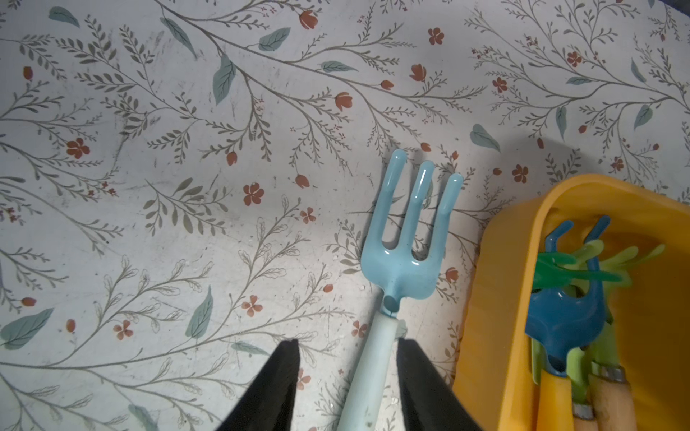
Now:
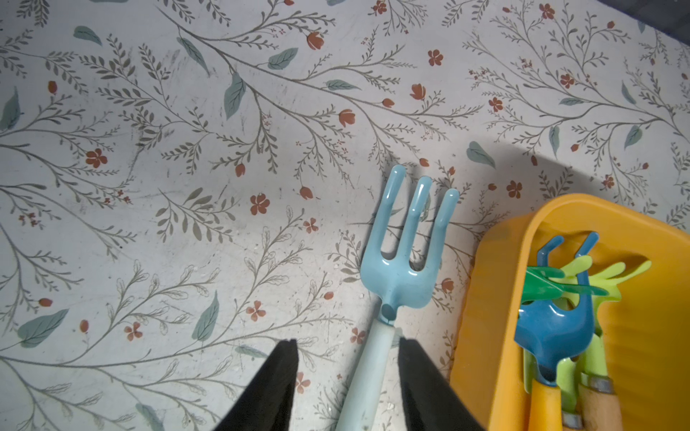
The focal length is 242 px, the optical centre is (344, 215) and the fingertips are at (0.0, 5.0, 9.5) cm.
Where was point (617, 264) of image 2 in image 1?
[630, 248]
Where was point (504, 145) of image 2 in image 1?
[509, 127]
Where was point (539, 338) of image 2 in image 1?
[547, 327]
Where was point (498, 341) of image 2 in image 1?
[507, 332]
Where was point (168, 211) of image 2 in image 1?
[156, 203]
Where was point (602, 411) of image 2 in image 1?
[614, 400]
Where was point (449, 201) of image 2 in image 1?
[452, 187]
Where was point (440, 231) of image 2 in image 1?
[444, 219]
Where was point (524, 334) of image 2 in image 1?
[532, 323]
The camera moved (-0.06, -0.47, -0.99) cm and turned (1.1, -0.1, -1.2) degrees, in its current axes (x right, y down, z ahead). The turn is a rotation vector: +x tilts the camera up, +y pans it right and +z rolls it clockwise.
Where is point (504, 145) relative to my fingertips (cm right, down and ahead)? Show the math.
Same point in image 1: (509, 127)
Lens distortion: small
Without the rotation = (509, 127) rotated by (-1.1, 0.1, 1.2) degrees = (510, 136)
Shift in y = 136 - 145 = -9 px, too small to triangulate
Depth ~ 23.5 cm
Right of the camera ~ 15.5 cm
Down from the camera ~ -6.4 cm
Offset = (right, down, depth) - fingertips = (15.5, -6.4, 23.5) - (0.0, 5.0, 9.5) = (15.5, -11.4, 14.0) cm
Between the fingers? no
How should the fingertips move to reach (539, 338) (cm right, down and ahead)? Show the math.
Same point in image 1: (547, 327)
Lens distortion: small
Without the rotation = (547, 327) rotated by (-1.1, 0.1, 1.2) degrees = (547, 337)
Shift in x = 547 - 539 = 8 px, too small to triangulate
Depth ~ 20.5 cm
Right of the camera ~ 16.5 cm
Down from the camera ~ 9.8 cm
Offset = (right, down, depth) - fingertips = (16.5, 9.8, 20.5) - (0.0, 5.0, 9.5) = (16.5, 4.8, 11.0) cm
Between the fingers? no
